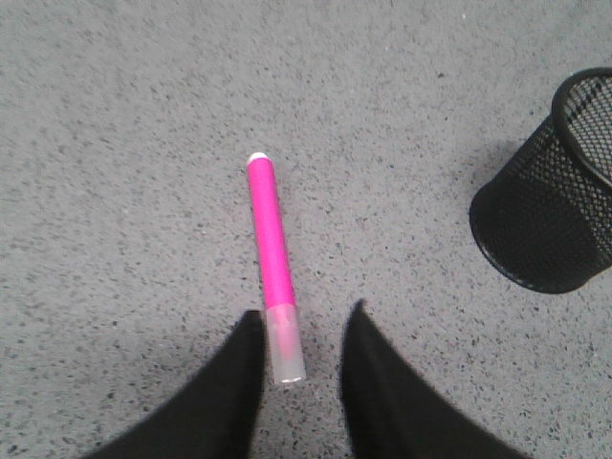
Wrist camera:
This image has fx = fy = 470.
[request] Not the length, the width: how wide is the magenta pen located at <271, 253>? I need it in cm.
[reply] 1.5 centimetres
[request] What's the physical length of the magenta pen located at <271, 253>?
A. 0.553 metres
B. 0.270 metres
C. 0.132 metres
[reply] C.
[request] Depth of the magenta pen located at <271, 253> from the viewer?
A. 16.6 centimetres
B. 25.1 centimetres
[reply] B.
